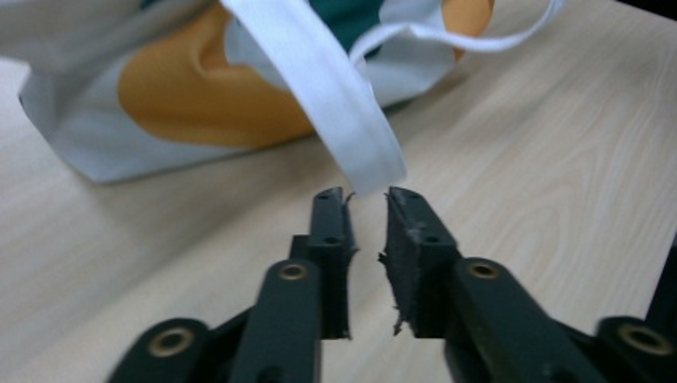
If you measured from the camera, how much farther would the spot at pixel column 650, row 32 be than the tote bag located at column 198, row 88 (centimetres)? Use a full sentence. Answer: Compared with the tote bag located at column 198, row 88, the spot at pixel column 650, row 32 is farther from the lens by 22.3 cm.
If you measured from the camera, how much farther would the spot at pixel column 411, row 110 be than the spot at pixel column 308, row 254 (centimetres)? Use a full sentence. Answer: Compared with the spot at pixel column 308, row 254, the spot at pixel column 411, row 110 is farther from the lens by 19.0 cm.
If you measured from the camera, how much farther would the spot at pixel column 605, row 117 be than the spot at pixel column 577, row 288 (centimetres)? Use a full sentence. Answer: Compared with the spot at pixel column 577, row 288, the spot at pixel column 605, row 117 is farther from the lens by 9.9 cm.
